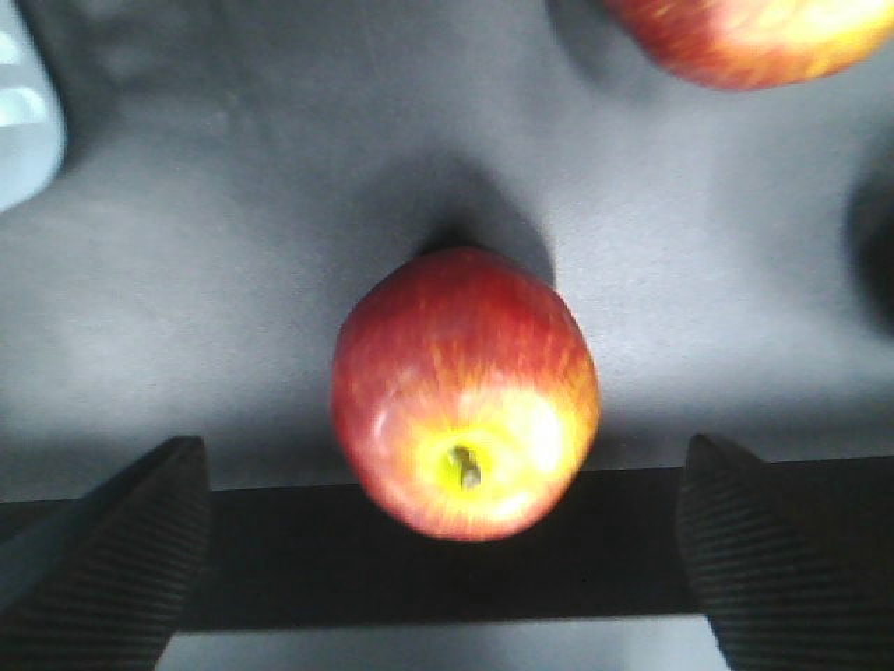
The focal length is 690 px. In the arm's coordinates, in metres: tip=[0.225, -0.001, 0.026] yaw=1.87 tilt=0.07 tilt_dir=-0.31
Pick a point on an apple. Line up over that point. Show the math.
Apple: pixel (467, 390)
Going straight down, the gripper lands at: (452, 371)
Offset right in the image ≈ 0.003 m
Offset up in the image ≈ -0.004 m
Image right, in the arm's axes = (cos(yaw), sin(yaw)) = (cos(1.87), sin(1.87)) = (-0.295, 0.956)
Image up, in the arm's axes = (-sin(yaw), cos(yaw)) = (-0.956, -0.295)
Move = offset right × image right + offset up × image up = 0.003 × (-0.295, 0.956) + (-0.004) × (-0.956, -0.295) = (0.003, 0.004) m
Target = tip + move = (0.225, -0.001) + (0.003, 0.004) = (0.228, 0.003) m
Length of the move = √(0.003² + 0.004²) = 0.005 m
Lined up before the move (within 0.02 m)? 0.005 < 0.02, so yes
